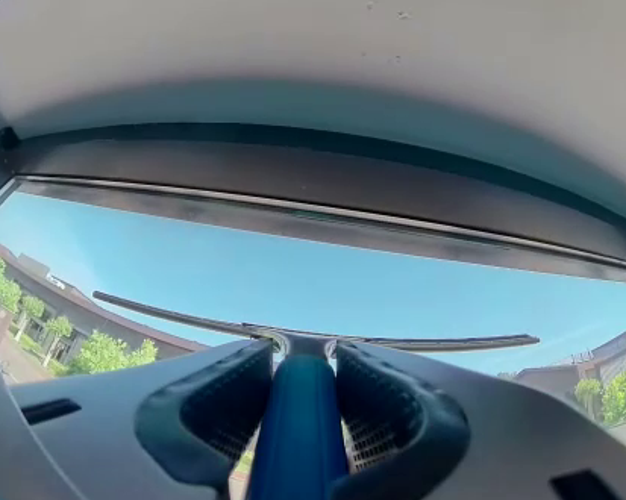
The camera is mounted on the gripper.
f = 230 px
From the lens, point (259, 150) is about 0.260 meters away.
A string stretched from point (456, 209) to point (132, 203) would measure 0.475 meters.
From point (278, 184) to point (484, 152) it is 0.267 meters.
